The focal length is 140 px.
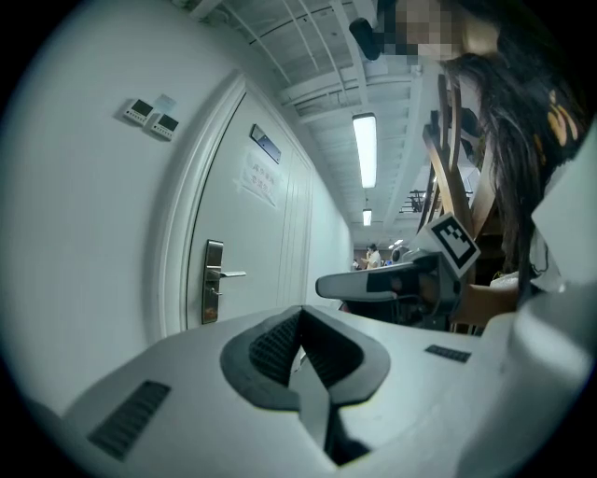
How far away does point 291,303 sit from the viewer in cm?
101.8

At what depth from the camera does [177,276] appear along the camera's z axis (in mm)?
361

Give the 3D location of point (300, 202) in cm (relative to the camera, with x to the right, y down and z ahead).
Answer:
(1.0, -30.4, 116.5)

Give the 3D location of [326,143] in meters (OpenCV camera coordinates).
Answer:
(0.348, -1.214, 1.586)

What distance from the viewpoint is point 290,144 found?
1.013m

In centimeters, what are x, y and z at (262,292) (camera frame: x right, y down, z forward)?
(-20.7, 30.5, 74.3)

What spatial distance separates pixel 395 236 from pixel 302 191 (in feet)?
13.056

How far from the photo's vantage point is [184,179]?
36.8 cm

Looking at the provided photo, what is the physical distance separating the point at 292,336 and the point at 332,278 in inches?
2.76

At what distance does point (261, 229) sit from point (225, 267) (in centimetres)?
28.9

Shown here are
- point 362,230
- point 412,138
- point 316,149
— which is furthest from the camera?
point 362,230

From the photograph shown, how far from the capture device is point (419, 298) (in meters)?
0.113

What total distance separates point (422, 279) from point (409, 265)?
0.022 meters

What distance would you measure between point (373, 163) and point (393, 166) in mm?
753

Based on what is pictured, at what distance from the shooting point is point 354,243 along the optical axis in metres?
4.316

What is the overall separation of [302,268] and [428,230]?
111.1 cm

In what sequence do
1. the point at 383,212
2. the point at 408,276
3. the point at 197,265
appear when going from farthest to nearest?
1. the point at 383,212
2. the point at 197,265
3. the point at 408,276

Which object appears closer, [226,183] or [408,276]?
[408,276]

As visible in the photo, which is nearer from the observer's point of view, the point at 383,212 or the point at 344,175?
the point at 344,175

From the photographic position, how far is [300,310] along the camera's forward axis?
0.099 meters

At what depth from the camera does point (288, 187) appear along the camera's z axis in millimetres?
995

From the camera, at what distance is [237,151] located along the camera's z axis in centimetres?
58.0

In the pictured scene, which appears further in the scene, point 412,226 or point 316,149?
point 412,226
